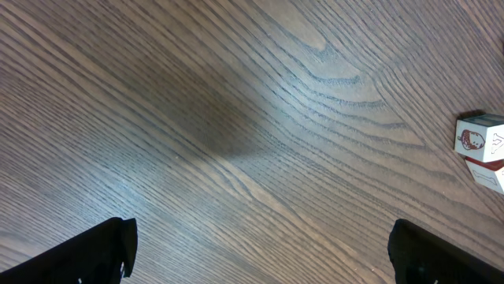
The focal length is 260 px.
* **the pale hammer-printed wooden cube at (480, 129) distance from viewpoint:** 206 mm
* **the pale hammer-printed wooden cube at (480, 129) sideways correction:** right: 186 mm
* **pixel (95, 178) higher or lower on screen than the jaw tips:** higher
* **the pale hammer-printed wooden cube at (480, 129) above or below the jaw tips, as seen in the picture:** above
